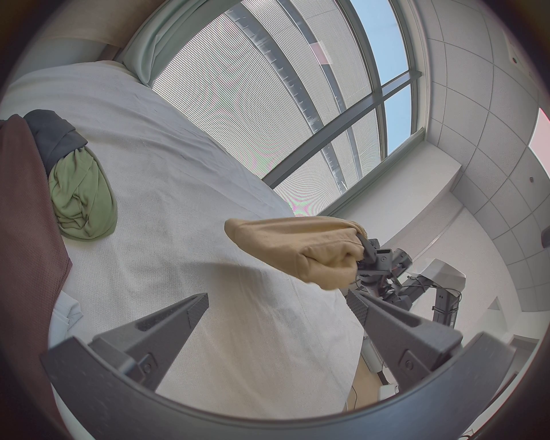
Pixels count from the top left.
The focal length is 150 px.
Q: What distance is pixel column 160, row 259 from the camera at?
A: About 19.1 centimeters
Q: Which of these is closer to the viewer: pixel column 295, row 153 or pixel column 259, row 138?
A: Pixel column 259, row 138
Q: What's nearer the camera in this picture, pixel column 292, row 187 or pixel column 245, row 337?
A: Pixel column 245, row 337
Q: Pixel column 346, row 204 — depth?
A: About 206.8 centimeters
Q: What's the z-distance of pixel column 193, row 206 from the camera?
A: About 33.5 centimeters
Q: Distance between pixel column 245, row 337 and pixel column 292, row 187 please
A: About 155.2 centimeters
